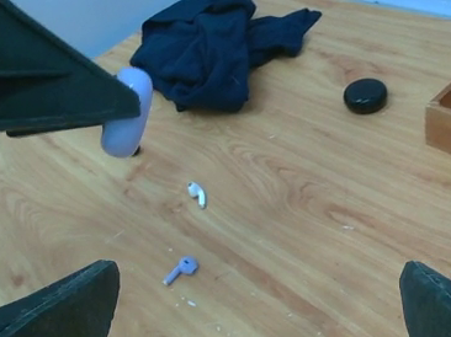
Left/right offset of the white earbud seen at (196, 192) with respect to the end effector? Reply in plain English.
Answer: Looks like 79 millimeters left.
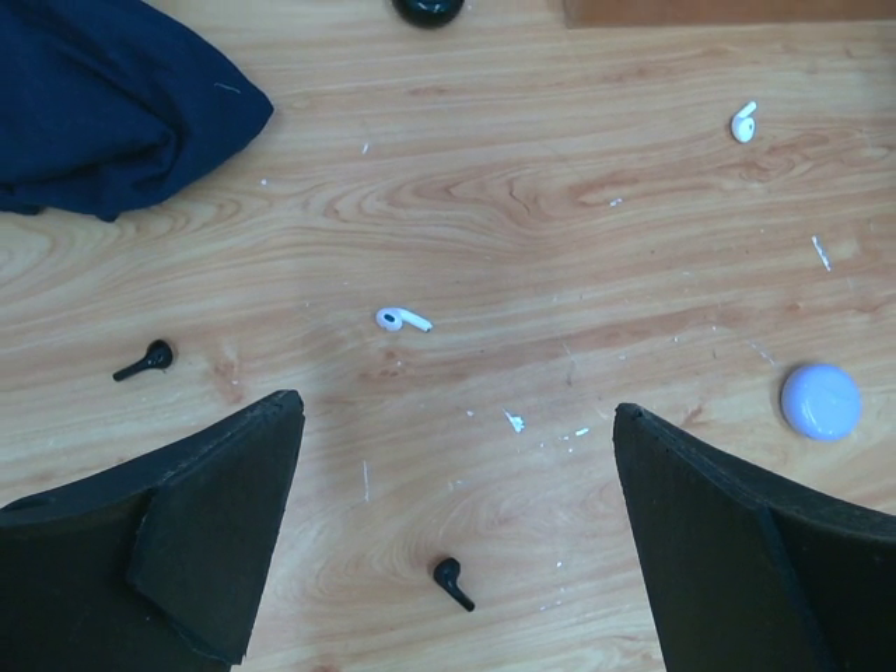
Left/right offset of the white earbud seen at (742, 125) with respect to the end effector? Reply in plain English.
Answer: Looks like 193 millimeters right.
